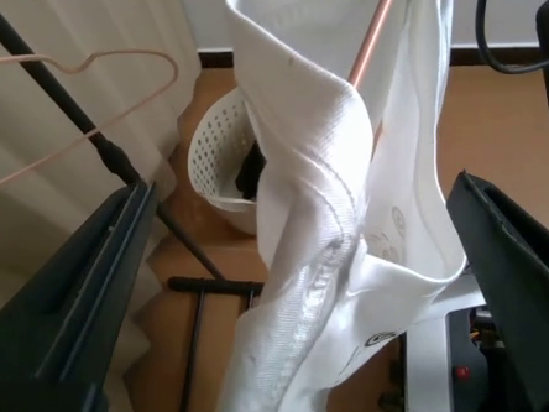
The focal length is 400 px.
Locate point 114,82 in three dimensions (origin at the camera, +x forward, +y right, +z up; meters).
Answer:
(1.074, -0.429, 0.331)

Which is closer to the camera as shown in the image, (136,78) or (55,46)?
(55,46)

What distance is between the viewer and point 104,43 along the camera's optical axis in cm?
102.8

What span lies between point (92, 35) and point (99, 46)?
0.116ft

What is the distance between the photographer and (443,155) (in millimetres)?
1452

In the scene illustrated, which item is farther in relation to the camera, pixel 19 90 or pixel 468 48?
pixel 468 48

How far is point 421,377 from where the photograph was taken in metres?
0.921

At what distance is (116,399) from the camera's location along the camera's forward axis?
3.744 feet

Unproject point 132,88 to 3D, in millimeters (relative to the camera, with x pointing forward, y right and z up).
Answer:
(1184, -418, 346)

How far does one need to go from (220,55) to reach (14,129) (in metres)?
1.131

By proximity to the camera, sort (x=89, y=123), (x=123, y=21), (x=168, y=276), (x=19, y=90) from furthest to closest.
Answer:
(x=168, y=276) → (x=123, y=21) → (x=19, y=90) → (x=89, y=123)

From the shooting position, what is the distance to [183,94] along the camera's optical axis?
1630 mm

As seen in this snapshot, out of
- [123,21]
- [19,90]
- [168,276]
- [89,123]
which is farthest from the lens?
[168,276]

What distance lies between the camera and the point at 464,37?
1560 millimetres

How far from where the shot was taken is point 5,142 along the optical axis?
2.573ft

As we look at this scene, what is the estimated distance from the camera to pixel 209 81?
1788mm

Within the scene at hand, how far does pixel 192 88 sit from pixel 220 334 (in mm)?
1037

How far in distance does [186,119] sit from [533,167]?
1.322m

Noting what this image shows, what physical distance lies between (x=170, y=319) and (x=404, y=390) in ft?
2.522

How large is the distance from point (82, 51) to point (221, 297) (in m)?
0.824

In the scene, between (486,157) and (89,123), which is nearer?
(89,123)

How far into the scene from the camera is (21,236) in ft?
2.635

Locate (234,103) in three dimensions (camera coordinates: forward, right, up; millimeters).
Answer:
(1311, -132, 334)
